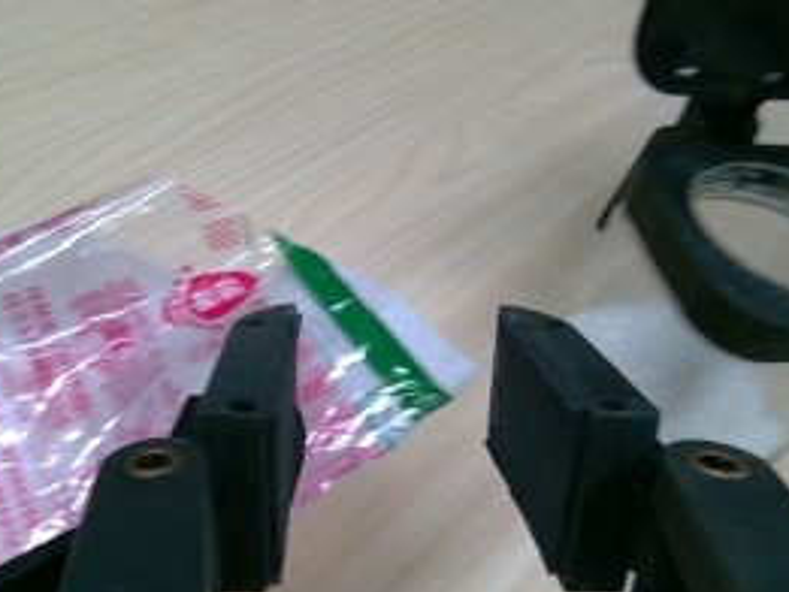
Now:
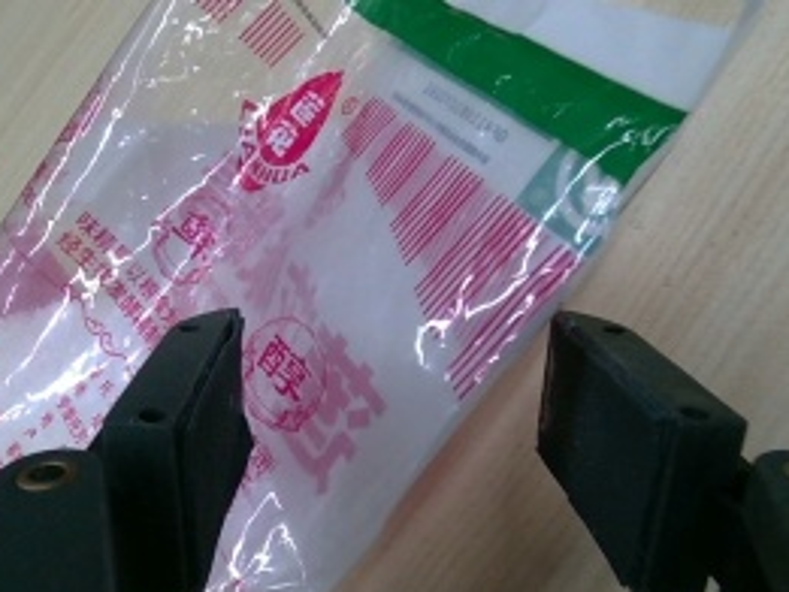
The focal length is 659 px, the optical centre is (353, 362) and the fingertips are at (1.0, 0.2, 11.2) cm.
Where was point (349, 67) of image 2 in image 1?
[263, 276]
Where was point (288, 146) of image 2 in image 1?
[209, 307]
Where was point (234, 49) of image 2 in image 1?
[196, 229]
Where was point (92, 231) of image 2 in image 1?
[35, 300]
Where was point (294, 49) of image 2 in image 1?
[232, 248]
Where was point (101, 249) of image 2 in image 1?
[35, 316]
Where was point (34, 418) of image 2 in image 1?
out of view
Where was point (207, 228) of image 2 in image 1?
[128, 335]
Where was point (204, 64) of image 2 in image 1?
[170, 229]
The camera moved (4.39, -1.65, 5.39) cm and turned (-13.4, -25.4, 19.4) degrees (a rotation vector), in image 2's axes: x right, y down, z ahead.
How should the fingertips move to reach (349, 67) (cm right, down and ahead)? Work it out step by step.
Same point in image 1: (263, 276)
Lens distortion: small
Without the rotation = (263, 276) rotated by (13.4, 25.4, -19.4) degrees = (506, 93)
Parallax in x = 506 - 349 = 157 px
Pixels from centre = 506 - 353 = 153 px
Depth = (focal length * move right - pixels from centre * move ahead) / parallax = (659 * 4.39 - 153 * 5.39) / 157 = (2893.01 - 824.67) / 157 = 2068.34 / 157 = 13.2 cm
Right of the camera = (x - centre x) * depth / focal length = (349 - 353) * 13.2 / 659 = -0.1 cm
Down from the camera = (y - centre y) * depth / focal length = (67 - 362) * 13.2 / 659 = -5.9 cm
From the fingertips = (right, down, depth) - fingertips = (-0.1, -5.9, 13.2) - (1.0, 0.2, 11.2) = (-1.1, -6.1, 2.0) cm
Between the fingers? no
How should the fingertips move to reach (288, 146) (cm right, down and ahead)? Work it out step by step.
Same point in image 1: (209, 307)
Lens distortion: small
Without the rotation = (209, 307) rotated by (13.4, 25.4, -19.4) degrees = (464, 150)
Parallax in x = 464 - 288 = 176 px
Pixels from centre = 464 - 353 = 111 px
Depth = (focal length * move right - pixels from centre * move ahead) / parallax = (659 * 4.39 - 111 * 5.39) / 176 = (2893.01 - 598.29) / 176 = 2294.72 / 176 = 13.0 cm
Right of the camera = (x - centre x) * depth / focal length = (288 - 353) * 13.0 / 659 = -1.3 cm
Down from the camera = (y - centre y) * depth / focal length = (146 - 362) * 13.0 / 659 = -4.3 cm
From the fingertips = (right, down, depth) - fingertips = (-1.3, -4.3, 13.0) - (1.0, 0.2, 11.2) = (-2.3, -4.5, 1.8) cm
Between the fingers? no
